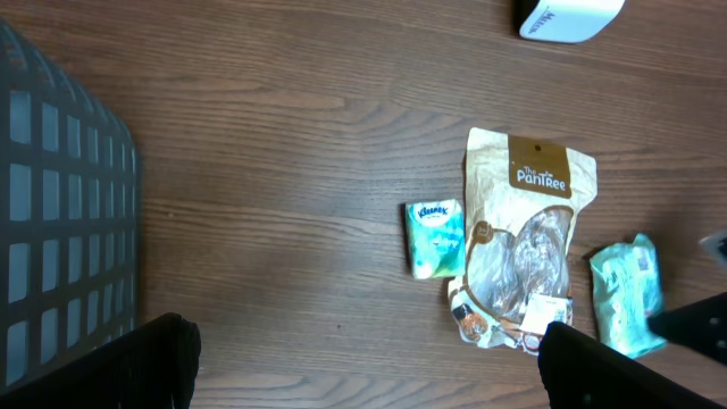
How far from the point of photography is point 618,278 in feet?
1.304

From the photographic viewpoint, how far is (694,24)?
448 millimetres

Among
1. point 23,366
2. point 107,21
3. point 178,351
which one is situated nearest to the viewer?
point 178,351

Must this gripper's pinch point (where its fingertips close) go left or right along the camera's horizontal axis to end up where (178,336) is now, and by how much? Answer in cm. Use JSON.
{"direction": "left", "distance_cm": 4.6}

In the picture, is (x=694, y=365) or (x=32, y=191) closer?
(x=32, y=191)

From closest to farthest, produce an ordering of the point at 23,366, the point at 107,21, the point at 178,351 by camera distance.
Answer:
the point at 178,351, the point at 23,366, the point at 107,21

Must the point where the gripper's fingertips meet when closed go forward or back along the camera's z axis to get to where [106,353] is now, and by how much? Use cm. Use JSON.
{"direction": "back", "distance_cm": 2.7}

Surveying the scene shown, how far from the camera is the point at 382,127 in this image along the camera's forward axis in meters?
0.388

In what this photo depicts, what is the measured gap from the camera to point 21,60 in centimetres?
17.9

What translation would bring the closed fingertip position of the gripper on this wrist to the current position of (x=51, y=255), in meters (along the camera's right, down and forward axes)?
(-0.168, -0.007, 0.100)

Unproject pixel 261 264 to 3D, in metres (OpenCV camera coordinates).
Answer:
(-0.104, 0.058, 0.367)

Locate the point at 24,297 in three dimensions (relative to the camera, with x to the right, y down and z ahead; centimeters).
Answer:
(-16.2, 4.3, 17.3)

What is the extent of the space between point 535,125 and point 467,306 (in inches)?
8.47

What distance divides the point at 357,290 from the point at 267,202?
0.418 ft

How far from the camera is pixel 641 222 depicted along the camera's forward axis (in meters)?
0.430

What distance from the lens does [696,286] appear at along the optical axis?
0.437 metres

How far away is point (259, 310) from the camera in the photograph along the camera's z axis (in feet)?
1.199

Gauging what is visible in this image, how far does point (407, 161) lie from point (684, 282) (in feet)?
1.202

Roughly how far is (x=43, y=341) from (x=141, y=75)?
26.4 centimetres

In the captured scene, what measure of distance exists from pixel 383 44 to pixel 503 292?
0.287 metres

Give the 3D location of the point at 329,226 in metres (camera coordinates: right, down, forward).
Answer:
(-0.037, 0.022, 0.378)

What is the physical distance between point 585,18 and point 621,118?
12.9 centimetres

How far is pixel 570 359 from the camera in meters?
0.083

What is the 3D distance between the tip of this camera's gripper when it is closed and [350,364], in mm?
310

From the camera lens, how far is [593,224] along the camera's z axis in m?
0.420

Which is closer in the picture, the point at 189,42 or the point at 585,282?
the point at 189,42

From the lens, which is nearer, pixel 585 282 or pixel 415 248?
pixel 415 248
